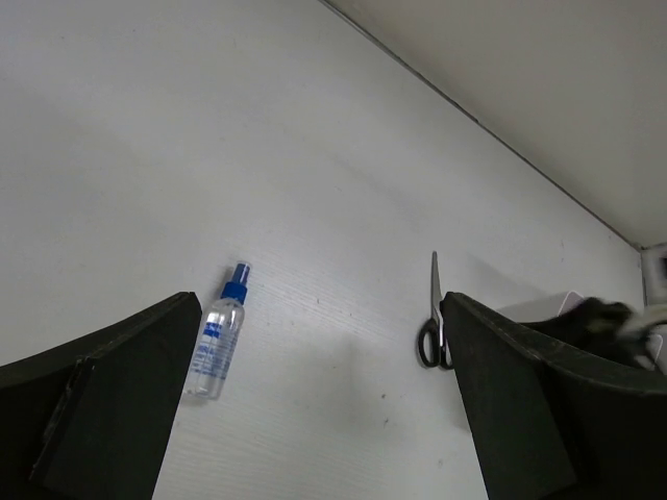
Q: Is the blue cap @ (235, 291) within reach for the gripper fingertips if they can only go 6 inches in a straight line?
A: no
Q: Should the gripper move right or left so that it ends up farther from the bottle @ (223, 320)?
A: right
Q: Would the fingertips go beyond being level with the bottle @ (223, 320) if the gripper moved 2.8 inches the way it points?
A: no
